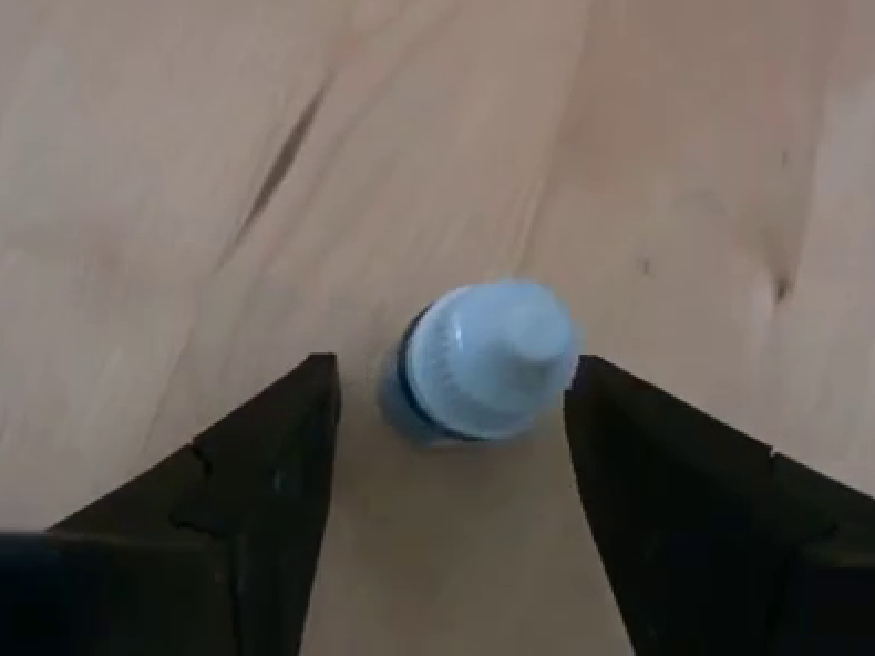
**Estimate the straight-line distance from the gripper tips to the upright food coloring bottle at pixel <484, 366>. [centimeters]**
3.8 cm

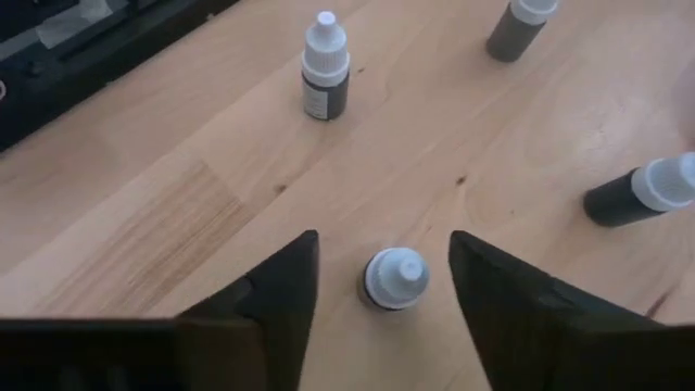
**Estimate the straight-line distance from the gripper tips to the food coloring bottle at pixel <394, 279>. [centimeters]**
1.4 cm

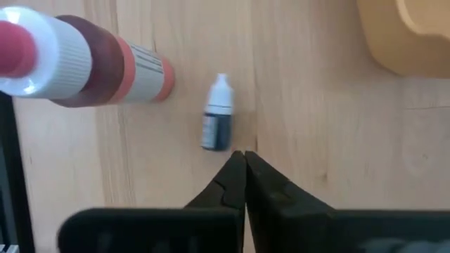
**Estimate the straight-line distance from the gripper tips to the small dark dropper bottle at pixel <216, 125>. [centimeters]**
4.2 cm

